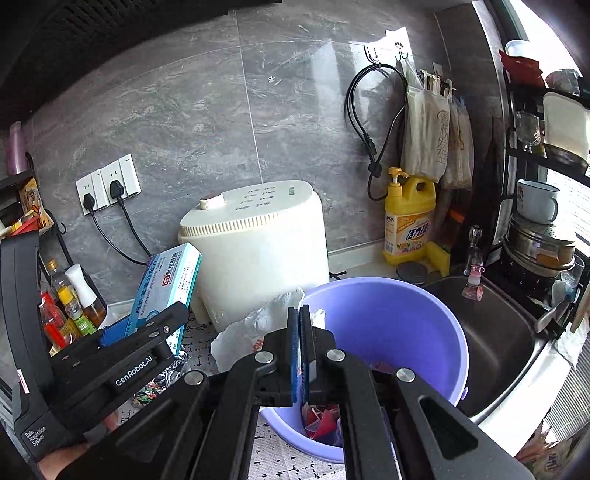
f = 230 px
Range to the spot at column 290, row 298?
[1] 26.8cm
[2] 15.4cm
2

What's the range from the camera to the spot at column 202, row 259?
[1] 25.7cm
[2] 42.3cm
1

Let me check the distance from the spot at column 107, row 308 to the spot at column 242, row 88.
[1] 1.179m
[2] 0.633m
2

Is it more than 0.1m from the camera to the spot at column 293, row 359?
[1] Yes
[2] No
2

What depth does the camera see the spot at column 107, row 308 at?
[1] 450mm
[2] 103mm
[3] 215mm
1

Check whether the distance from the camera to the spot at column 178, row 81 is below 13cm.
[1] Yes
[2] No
2

